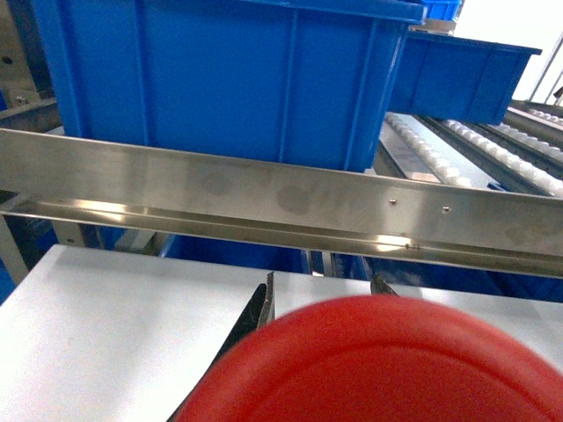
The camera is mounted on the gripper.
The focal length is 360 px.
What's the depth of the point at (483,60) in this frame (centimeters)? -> around 77.8 cm
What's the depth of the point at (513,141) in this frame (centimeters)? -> around 80.3 cm
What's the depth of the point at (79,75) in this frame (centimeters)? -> around 32.7 cm
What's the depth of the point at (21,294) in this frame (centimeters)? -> around 40.5 cm
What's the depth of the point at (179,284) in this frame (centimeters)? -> around 44.0 cm
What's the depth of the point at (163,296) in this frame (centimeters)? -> around 42.3 cm
